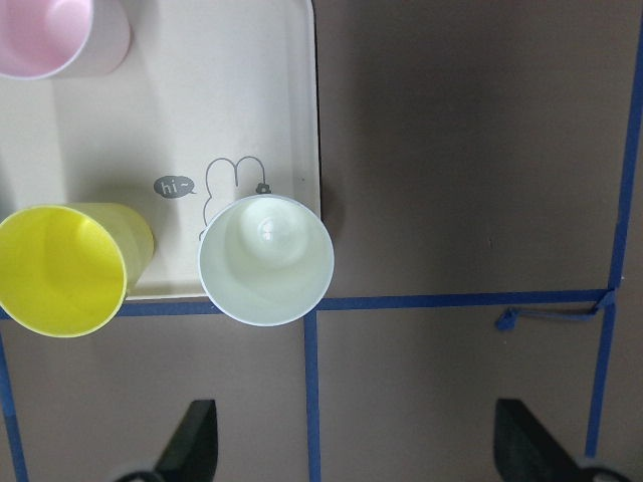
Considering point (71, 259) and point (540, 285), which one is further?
point (540, 285)

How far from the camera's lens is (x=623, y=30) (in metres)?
0.322

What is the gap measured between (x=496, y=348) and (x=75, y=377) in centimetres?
33.3

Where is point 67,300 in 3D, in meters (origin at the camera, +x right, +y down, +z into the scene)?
(-0.160, 0.036, 0.292)

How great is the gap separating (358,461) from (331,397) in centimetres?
6.6

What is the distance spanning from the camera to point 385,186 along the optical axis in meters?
0.341

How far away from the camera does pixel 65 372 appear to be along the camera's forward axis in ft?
1.187

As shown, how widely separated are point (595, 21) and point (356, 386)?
31.9 centimetres

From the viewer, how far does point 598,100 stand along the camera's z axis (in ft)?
1.091

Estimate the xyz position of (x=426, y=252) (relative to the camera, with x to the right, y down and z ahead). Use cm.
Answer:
(7.8, 0.7, 35.4)

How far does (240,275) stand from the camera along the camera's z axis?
0.316 m

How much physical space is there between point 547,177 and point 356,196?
14.2 centimetres

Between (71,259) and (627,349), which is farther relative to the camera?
(627,349)

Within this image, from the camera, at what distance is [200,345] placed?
1.188 ft

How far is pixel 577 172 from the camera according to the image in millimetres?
344

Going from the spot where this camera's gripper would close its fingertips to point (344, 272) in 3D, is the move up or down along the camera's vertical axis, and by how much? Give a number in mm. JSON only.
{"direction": "up", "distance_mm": 35}

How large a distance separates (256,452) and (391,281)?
0.182 metres

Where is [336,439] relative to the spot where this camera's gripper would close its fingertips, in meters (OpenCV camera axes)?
(-0.002, 0.106, 0.228)

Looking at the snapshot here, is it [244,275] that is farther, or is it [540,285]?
[540,285]

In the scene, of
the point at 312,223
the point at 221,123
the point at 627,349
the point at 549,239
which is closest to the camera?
the point at 312,223

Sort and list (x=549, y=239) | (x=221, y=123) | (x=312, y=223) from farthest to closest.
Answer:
(x=549, y=239), (x=221, y=123), (x=312, y=223)

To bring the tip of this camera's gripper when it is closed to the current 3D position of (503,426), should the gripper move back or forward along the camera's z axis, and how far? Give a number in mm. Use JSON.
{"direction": "back", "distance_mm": 22}

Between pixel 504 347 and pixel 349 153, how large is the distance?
0.657 ft

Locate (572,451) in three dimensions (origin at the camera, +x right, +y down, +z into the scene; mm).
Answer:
(214, 180, 400)

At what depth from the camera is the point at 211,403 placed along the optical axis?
14.3 centimetres

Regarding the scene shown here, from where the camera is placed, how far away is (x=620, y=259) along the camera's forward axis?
1.188 feet

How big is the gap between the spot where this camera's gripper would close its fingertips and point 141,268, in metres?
0.193
